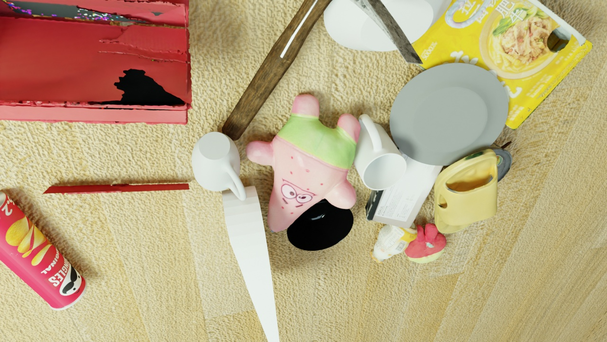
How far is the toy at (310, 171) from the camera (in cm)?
69.2
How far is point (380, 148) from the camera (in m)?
0.67
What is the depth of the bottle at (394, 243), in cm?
88.5
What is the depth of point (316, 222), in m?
0.78
